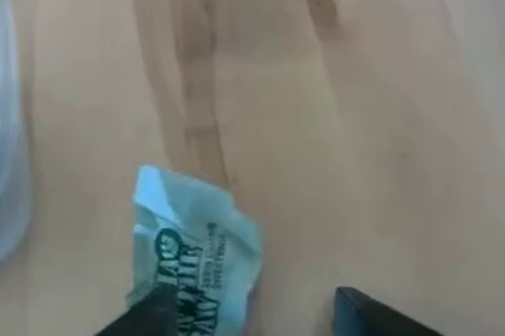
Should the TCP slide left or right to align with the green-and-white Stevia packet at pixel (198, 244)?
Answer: Left, that's it.
